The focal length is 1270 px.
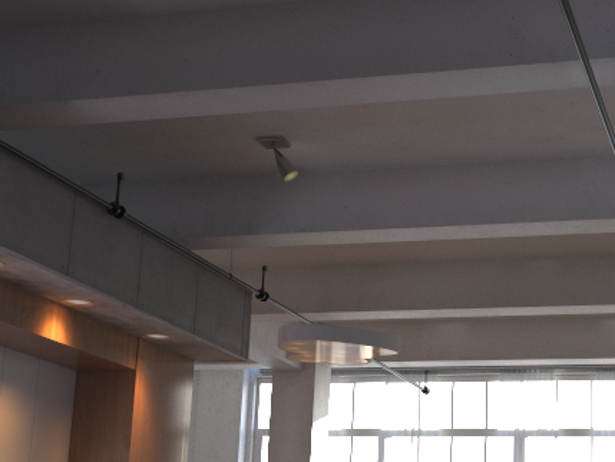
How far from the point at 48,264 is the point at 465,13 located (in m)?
3.31

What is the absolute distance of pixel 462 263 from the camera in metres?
12.6

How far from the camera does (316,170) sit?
10.1m

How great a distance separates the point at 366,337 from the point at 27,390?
268 centimetres

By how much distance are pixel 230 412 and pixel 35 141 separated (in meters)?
9.65

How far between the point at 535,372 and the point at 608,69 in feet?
37.7

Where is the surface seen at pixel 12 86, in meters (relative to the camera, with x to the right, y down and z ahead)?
(-1.75, -0.85, 7.75)

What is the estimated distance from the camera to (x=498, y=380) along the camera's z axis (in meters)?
17.9

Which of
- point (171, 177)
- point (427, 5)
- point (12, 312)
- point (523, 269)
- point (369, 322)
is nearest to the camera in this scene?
point (427, 5)

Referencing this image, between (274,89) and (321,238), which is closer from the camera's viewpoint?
(274,89)

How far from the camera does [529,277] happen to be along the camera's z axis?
12.3 m

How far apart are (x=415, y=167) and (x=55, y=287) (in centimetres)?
289

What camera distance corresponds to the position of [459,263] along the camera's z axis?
1261 cm

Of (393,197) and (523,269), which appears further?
(523,269)

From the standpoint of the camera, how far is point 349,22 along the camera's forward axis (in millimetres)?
7091

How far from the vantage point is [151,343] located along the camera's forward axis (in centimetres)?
1082

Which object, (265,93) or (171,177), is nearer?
(265,93)

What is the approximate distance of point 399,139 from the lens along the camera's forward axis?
30.7 feet

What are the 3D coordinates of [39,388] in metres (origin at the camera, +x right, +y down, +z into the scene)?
(-2.12, 1.25, 10.20)

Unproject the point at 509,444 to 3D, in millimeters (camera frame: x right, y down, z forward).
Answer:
(2828, 2977, 17509)

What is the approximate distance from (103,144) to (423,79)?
11.9ft

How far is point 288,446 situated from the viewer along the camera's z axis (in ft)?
51.3

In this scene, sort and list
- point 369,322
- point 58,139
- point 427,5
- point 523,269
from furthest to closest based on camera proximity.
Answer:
point 369,322 → point 523,269 → point 58,139 → point 427,5
